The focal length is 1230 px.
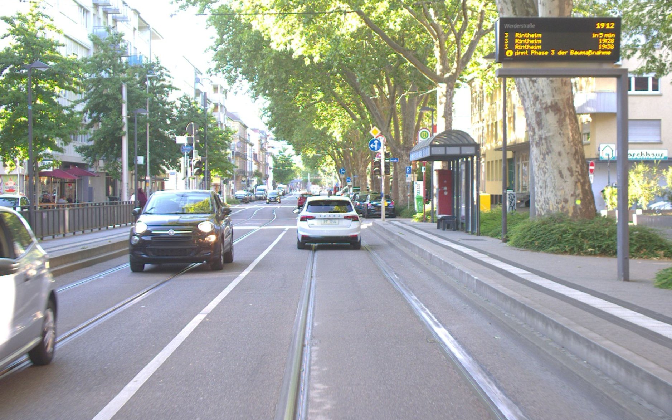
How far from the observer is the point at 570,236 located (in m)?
24.3

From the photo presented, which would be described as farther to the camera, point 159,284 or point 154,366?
point 159,284

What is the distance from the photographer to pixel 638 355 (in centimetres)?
893

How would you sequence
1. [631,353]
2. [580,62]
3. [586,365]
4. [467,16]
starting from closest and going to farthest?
[631,353] → [586,365] → [580,62] → [467,16]

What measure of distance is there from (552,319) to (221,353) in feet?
10.3

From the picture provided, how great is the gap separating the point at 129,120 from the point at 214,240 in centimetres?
5100

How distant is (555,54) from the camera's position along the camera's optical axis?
16257mm

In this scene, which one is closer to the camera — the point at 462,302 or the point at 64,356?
the point at 64,356

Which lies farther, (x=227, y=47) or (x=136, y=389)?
(x=227, y=47)

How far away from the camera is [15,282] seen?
941cm

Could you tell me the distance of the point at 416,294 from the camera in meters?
18.4

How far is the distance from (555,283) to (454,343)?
13.2 ft

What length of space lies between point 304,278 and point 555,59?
6883 millimetres

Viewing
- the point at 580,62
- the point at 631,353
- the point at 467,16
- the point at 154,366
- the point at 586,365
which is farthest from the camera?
the point at 467,16

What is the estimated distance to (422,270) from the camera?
76.3 ft

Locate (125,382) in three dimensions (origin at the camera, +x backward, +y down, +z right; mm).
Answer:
(-9816, 1368, -1684)

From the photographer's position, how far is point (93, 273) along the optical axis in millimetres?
22818

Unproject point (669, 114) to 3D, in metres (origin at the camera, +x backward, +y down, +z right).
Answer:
(-70.75, -5.47, 19.23)

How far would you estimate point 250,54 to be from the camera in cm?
7003

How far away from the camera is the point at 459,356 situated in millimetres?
11586

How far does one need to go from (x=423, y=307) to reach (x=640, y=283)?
9.49 feet

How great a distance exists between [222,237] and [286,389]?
14196mm

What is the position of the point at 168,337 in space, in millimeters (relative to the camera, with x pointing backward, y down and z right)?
(-12848, 1322, -1753)
